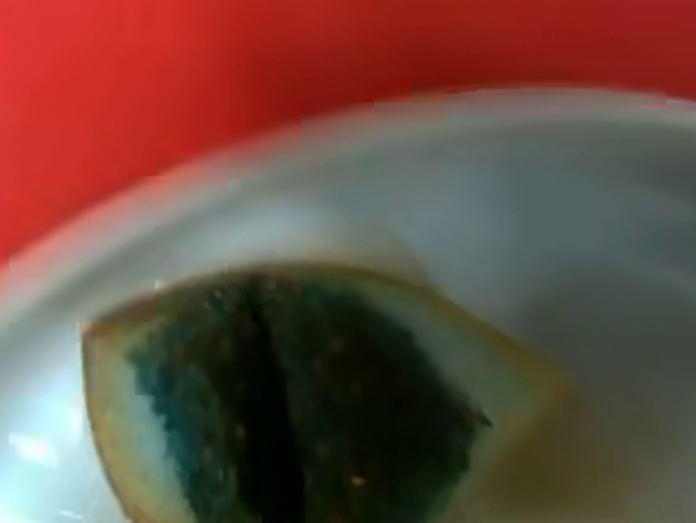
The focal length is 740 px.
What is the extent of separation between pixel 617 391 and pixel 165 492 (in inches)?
2.70

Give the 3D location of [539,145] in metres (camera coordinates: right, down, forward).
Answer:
(0.025, -0.015, 0.099)

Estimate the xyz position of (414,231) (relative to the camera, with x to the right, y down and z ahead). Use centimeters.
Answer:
(0.8, -0.4, 9.6)

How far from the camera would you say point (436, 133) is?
0.310 ft

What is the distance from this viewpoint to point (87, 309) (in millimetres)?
89

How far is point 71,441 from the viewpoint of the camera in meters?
0.094

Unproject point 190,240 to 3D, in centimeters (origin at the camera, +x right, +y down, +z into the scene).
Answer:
(-1.9, -0.2, 8.9)

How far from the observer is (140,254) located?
0.291 ft

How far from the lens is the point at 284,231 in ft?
0.299

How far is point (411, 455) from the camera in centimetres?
8.6

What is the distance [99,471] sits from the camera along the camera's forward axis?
0.314ft

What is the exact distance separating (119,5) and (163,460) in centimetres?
5.2

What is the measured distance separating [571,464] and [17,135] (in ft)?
0.296

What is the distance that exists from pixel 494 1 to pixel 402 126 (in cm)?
1.9

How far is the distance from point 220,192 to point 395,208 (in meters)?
0.022

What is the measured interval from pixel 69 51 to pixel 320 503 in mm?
58

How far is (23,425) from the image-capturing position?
92 millimetres

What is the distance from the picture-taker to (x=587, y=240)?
105 millimetres
